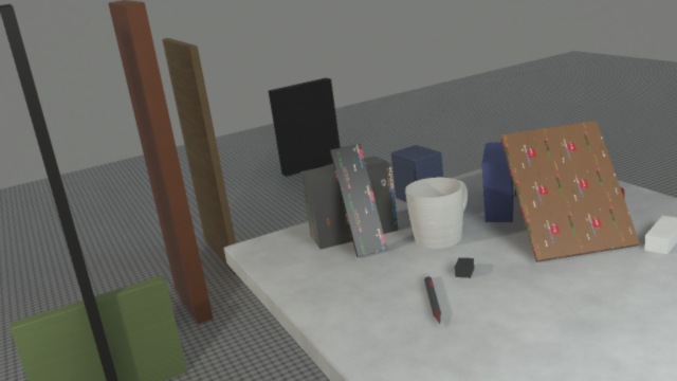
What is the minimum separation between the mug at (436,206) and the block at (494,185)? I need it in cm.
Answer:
2.3 centimetres.
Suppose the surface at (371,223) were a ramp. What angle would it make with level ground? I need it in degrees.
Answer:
63°.
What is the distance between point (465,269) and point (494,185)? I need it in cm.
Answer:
18.1 centimetres.
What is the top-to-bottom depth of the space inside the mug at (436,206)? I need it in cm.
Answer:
7.2 centimetres.
